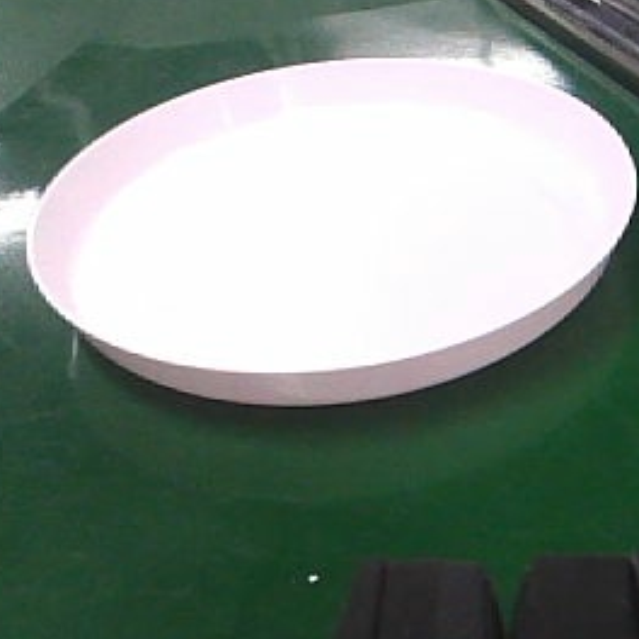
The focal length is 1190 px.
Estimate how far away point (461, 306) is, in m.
0.352
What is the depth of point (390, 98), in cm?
44.1
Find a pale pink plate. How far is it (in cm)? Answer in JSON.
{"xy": [342, 231], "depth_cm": 38.8}
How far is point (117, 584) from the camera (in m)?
0.283
